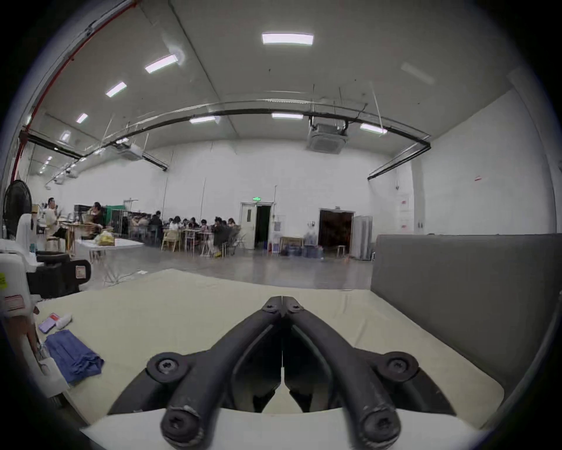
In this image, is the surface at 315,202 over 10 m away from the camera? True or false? false
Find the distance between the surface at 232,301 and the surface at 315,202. around 6.69 m
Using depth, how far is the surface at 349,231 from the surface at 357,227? around 0.94 m
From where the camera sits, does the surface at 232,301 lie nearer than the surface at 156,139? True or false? true
